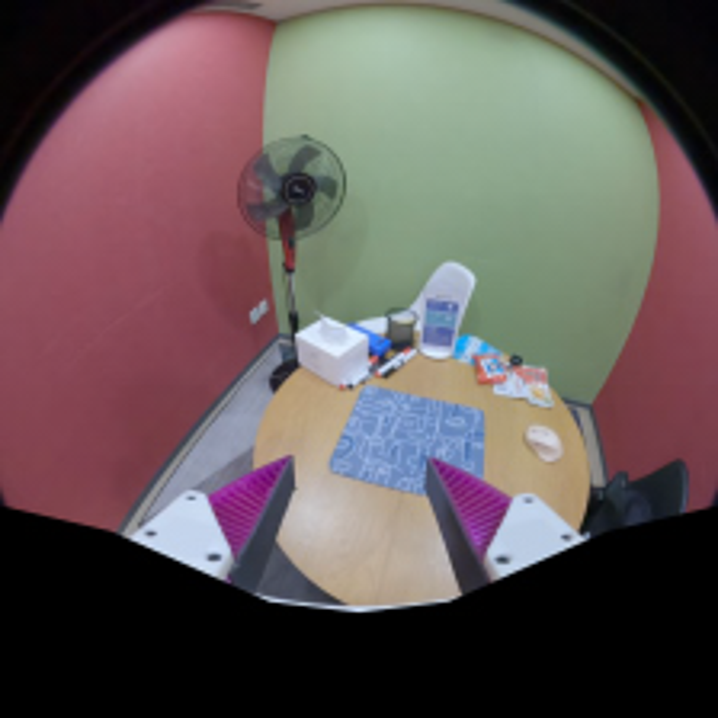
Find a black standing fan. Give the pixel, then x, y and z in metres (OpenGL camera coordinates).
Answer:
(296, 193), at (-0.235, 0.613, -0.901)

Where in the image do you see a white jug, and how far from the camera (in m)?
[447, 309], 0.707 m

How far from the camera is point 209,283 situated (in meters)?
1.251

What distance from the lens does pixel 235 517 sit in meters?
0.089

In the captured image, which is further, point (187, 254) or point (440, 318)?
point (187, 254)

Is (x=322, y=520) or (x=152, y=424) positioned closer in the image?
(x=322, y=520)

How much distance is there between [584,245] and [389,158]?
3.671ft

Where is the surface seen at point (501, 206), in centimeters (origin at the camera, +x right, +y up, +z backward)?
(69.5, 74.0, -109.4)

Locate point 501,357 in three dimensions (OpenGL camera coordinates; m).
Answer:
(0.440, 0.002, -0.792)

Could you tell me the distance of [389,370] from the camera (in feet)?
2.364

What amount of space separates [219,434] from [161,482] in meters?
0.462

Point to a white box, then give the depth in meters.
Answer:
(331,344), 0.662 meters

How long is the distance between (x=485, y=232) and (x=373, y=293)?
2.398 ft

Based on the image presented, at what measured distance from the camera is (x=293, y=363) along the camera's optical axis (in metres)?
1.701

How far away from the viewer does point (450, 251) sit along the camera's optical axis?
132.8 cm

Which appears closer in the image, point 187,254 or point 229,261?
point 187,254

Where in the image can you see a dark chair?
(642,498)

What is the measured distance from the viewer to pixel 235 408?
5.104 feet

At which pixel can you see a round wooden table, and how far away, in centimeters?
(354,546), 38.1 centimeters

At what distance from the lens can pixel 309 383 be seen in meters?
0.690

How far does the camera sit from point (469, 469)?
497mm

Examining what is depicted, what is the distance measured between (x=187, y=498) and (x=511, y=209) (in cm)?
151.0
